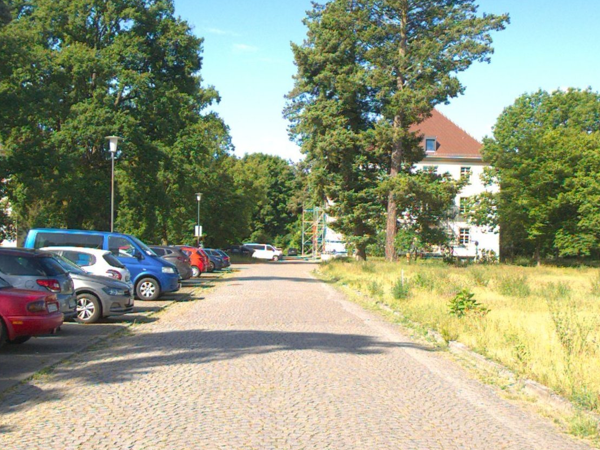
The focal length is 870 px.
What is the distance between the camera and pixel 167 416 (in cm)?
783

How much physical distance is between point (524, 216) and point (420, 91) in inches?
611

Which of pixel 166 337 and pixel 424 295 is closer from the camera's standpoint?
pixel 166 337

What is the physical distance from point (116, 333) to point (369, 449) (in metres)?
9.99

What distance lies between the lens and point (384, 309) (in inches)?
929

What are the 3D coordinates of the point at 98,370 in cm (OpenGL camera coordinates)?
(-253, -174, -1090)

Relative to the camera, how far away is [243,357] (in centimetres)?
1206

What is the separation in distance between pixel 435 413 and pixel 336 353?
14.7 ft

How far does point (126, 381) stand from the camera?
32.5ft

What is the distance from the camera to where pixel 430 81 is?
65589mm

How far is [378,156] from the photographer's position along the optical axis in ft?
234

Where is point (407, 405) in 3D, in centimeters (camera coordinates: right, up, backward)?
(106, -170, -857)

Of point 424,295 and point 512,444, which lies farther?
point 424,295

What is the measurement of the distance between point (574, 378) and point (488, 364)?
280 centimetres

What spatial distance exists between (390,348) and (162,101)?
2539 inches

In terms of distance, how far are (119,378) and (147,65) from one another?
70.5 metres

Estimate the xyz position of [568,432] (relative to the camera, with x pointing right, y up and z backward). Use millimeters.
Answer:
(2385, -1753, -7684)

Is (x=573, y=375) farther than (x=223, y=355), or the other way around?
(x=223, y=355)

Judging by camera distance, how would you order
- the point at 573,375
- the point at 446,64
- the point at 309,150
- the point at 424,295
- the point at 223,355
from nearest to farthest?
1. the point at 573,375
2. the point at 223,355
3. the point at 424,295
4. the point at 446,64
5. the point at 309,150

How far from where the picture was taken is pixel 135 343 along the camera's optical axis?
1412 cm

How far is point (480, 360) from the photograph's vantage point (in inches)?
509

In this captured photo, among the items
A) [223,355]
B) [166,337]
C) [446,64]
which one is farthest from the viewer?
[446,64]

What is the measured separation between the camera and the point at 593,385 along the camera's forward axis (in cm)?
930
